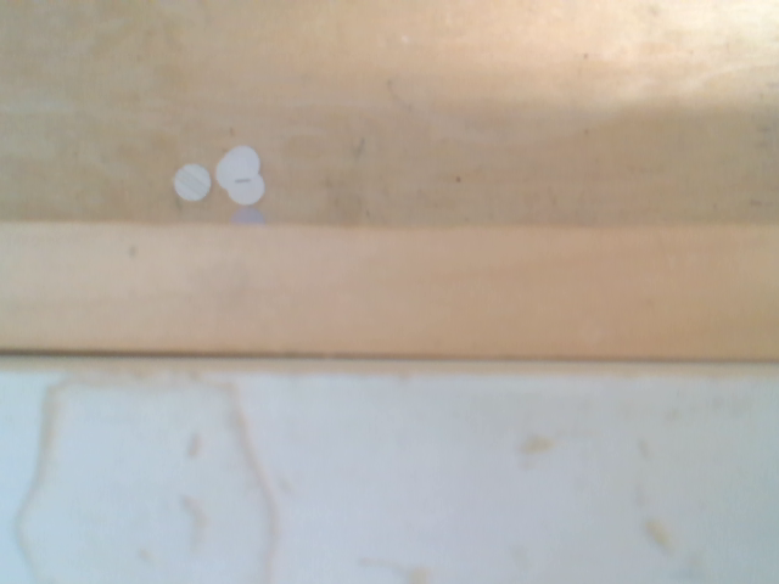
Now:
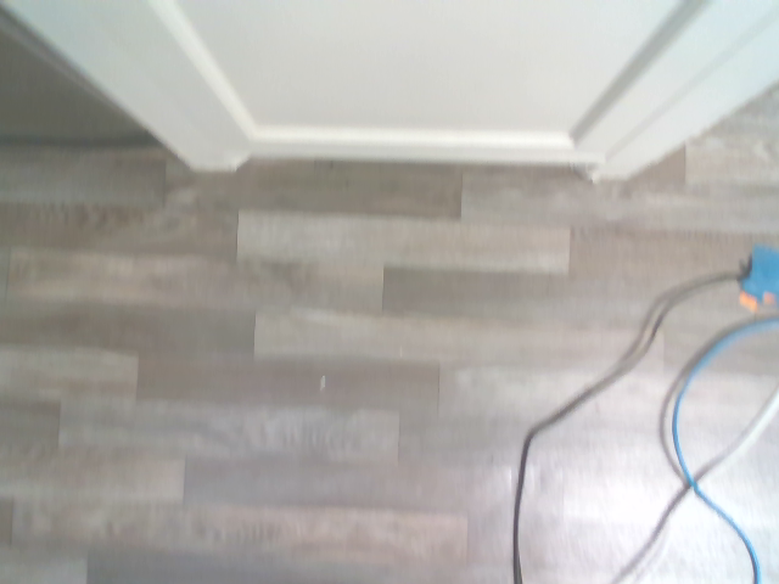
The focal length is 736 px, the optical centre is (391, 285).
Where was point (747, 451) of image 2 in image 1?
out of view
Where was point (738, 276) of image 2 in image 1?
out of view
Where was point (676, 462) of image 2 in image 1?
out of view
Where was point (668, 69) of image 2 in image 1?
out of view
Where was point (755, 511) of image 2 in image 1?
out of view
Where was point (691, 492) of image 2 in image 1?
out of view
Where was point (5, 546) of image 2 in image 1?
out of view
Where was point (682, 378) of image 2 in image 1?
out of view
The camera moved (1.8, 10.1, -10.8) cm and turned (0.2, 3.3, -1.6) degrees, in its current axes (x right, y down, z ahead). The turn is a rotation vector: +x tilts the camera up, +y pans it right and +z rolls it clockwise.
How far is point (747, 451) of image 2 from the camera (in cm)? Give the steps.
Same point in image 1: out of view, so can't triangulate
Depth ≈ 96.4 cm
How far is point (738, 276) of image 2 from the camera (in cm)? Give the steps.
Same point in image 1: out of view, so can't triangulate
Depth ≈ 97.2 cm
